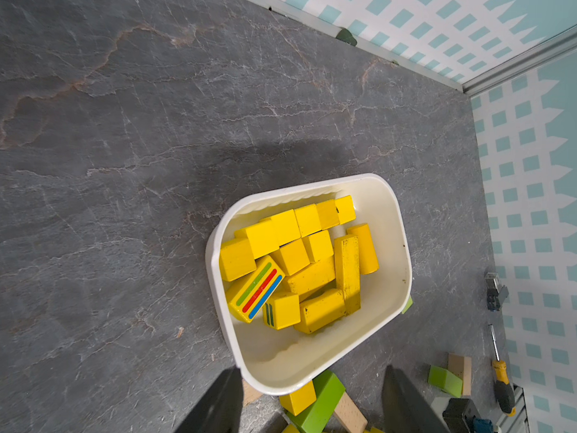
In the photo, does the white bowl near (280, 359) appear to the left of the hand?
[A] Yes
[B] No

[A] Yes

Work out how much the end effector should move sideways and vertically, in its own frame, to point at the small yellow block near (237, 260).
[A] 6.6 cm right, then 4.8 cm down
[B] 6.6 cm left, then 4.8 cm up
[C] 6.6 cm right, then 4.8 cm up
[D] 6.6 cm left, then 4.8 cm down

[D] 6.6 cm left, then 4.8 cm down

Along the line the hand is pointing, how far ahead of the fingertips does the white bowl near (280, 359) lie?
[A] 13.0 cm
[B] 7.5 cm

[A] 13.0 cm

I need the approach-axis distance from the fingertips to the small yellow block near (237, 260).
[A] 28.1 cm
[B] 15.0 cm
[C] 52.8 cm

[B] 15.0 cm

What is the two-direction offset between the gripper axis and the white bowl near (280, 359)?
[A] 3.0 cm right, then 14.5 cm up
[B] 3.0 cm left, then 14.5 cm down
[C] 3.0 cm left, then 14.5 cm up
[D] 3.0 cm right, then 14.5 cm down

[B] 3.0 cm left, then 14.5 cm down

